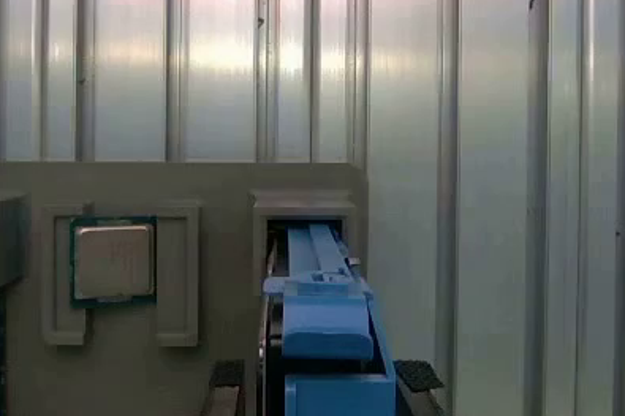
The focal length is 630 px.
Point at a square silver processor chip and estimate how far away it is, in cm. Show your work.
Position in the image: (114, 264)
Edges: (75, 261), (152, 261)
Size in the image = 152 − 75 = 77 px
True size ≈ 3.1 cm
Distance from the camera = focal length × true size ÷ size in the image = 630 × 3.1 ÷ 77 = 25.4 cm
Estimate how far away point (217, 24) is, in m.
0.277
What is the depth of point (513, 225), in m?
0.277
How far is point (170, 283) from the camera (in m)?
0.262
